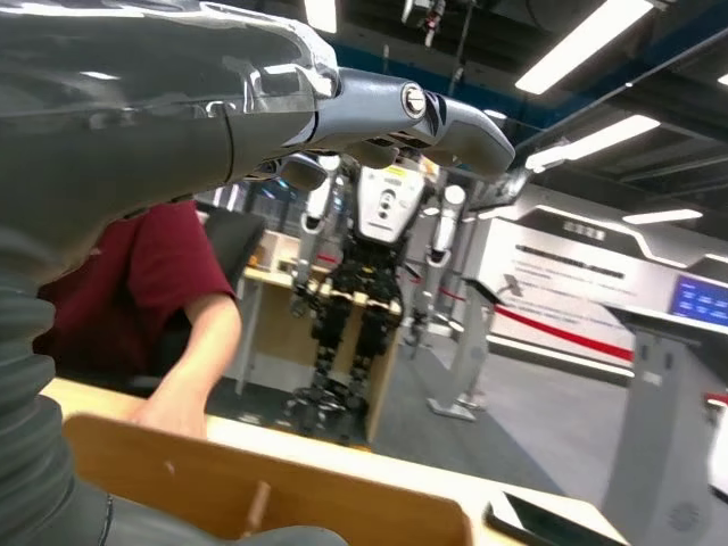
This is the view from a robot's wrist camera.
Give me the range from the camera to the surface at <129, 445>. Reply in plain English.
The estimated depth of the surface at <129, 445> from the camera is 220 mm.
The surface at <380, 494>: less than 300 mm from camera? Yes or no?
Yes
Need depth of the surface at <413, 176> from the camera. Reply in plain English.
In this image, the depth of the surface at <413, 176> is roughly 2041 mm.
